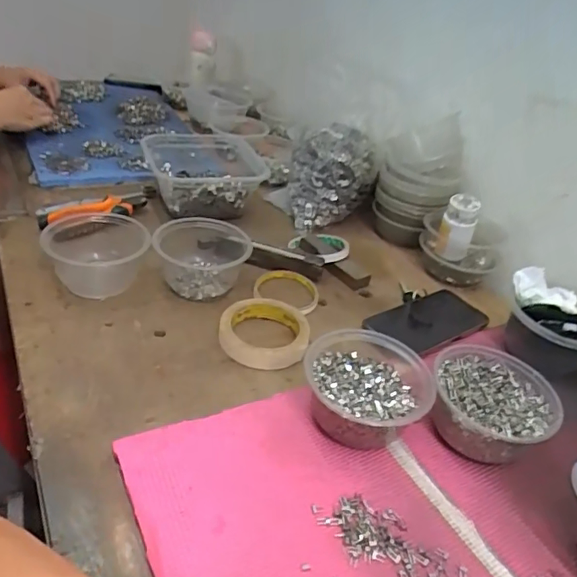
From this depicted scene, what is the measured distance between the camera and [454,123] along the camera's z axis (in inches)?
27.69

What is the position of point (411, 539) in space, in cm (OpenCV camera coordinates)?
(9.5, 19.4, 40.2)

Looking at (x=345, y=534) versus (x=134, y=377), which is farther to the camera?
(x=134, y=377)

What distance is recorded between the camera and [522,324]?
1.946 feet

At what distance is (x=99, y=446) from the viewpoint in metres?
0.436

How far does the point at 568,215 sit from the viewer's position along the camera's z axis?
670 millimetres

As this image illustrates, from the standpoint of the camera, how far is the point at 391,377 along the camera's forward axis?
19.58 inches

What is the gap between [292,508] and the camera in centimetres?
40.7

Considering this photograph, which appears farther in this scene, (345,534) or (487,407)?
(487,407)

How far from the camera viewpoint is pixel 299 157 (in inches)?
31.67

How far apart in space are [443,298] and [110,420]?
483mm

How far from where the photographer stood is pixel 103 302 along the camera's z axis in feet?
1.913

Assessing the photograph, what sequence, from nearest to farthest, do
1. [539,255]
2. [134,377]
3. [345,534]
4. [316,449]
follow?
[345,534] < [316,449] < [134,377] < [539,255]

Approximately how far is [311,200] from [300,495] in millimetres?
483

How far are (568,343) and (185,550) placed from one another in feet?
1.426

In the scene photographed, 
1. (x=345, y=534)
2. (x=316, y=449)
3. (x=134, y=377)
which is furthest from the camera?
(x=134, y=377)

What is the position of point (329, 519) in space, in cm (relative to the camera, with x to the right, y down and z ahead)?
(3.2, 18.0, 40.4)

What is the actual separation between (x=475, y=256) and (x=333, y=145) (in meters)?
0.265

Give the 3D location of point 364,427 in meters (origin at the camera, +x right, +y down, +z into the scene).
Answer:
(0.064, 0.116, 0.435)

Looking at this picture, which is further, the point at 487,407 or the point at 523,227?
the point at 523,227

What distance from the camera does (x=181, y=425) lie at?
0.455 metres

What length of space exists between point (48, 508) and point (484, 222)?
66.2 cm

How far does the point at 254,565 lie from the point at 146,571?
7.6 centimetres
